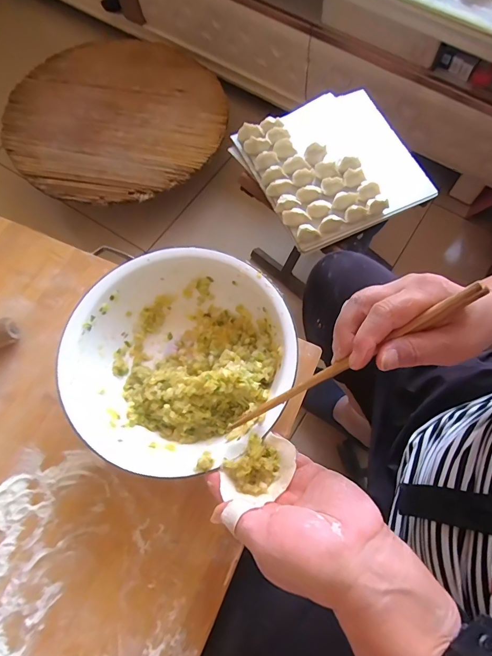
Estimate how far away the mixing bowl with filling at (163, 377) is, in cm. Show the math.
Endpoints: (56, 362), (297, 362)
Actual size ≈ 25.5 cm
Apparent size = 297 − 56 = 241 px
Focal length ≈ 370 px
Distance from the camera = focal length × actual size / apparent size = 370 × 25.5 / 241 = 39.1 cm
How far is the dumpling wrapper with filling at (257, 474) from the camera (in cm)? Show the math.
Endpoints: (219, 472), (294, 472)
Actual size ≈ 6.5 cm
Apparent size = 294 − 219 = 75 px
Distance from the camera = focal length × actual size / apparent size = 370 × 6.5 / 75 = 32.1 cm
